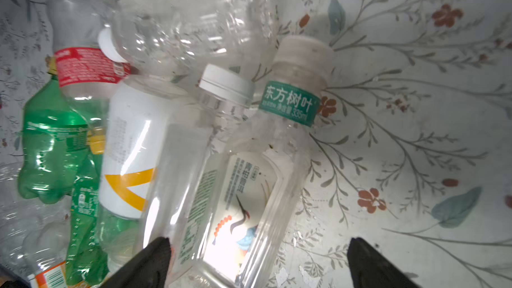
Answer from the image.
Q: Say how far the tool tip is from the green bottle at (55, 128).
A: 10.5 inches in a straight line.
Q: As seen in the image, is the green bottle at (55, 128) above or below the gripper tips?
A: The green bottle at (55, 128) appears above the gripper tips in the image.
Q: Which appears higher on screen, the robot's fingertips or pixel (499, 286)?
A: The robot's fingertips are higher in the image.
